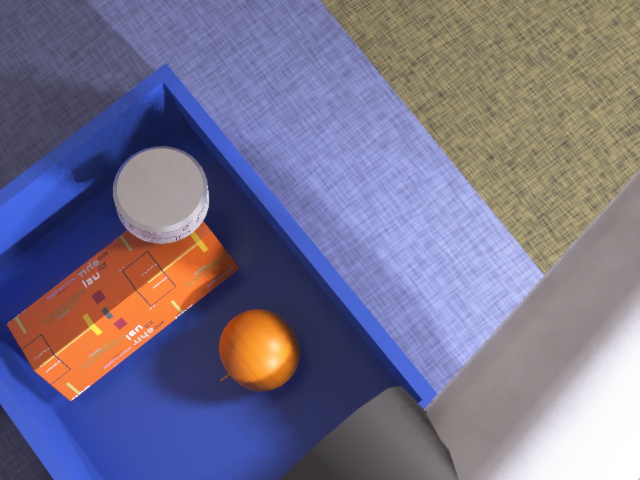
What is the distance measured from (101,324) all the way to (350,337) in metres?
0.23

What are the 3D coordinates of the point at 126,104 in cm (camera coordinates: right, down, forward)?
(-17.7, -12.4, 114.4)

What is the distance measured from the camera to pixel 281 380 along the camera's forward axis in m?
1.14

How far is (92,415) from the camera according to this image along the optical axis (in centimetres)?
119.6

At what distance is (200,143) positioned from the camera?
1.25 m

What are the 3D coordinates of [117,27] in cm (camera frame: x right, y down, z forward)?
(-21.0, -22.0, 129.7)

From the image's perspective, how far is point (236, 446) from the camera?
1.18m

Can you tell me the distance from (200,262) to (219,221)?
86 mm

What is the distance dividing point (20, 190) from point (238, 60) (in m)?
0.27

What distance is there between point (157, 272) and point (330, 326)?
0.579 feet

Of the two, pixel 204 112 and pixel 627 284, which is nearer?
pixel 627 284

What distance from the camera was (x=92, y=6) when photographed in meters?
1.30

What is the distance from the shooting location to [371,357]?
1.18 m

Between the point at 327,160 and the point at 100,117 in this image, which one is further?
the point at 327,160

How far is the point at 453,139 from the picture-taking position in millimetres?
1990

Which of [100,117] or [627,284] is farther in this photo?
[100,117]

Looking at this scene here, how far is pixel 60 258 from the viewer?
1.24 meters
